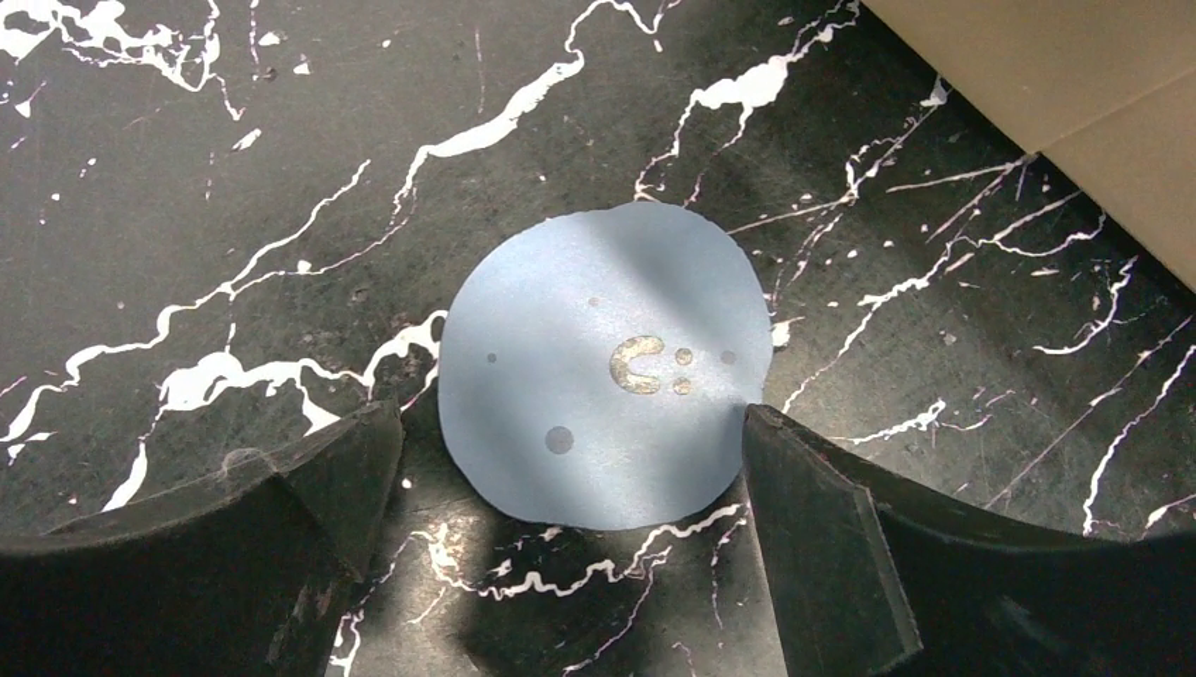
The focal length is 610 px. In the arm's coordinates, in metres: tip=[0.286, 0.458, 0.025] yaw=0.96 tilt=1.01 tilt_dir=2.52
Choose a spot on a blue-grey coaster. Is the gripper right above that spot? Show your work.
Blue-grey coaster: at (608, 346)
Where the gripper would land: (567, 417)
Error right in the picture ≈ 0.011 m
Error up in the picture ≈ 0.017 m
Picture right, in the arm's axes = (cos(yaw), sin(yaw)) = (cos(0.96), sin(0.96)) = (0.574, 0.819)
Picture up, in the arm's axes = (-sin(yaw), cos(yaw)) = (-0.819, 0.574)
Move = error right × picture right + error up × picture up = 0.011 × (0.574, 0.819) + 0.017 × (-0.819, 0.574) = (-0.008, 0.019) m
Target = tip + move = (0.286, 0.458) + (-0.008, 0.019) = (0.278, 0.477) m
Distance to move = √((-0.008)² + 0.019²) = 0.021 m
Lined up (within 0.02 m)? 0.021 ≥ 0.02, so no
